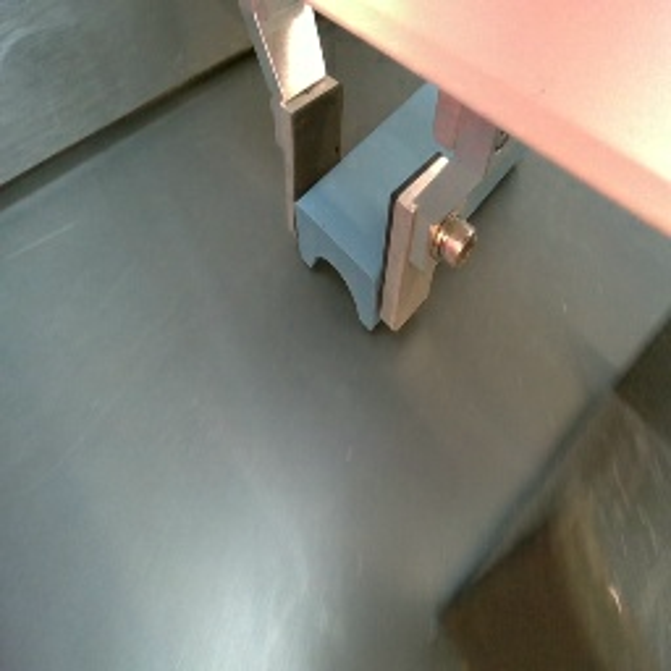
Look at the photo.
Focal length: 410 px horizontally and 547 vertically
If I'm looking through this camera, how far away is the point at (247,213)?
Somewhere near 17.7 cm.

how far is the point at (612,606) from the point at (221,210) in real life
Best guess: 16.8 cm.

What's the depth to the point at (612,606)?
Roughly 10.3 cm.

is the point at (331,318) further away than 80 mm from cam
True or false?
true

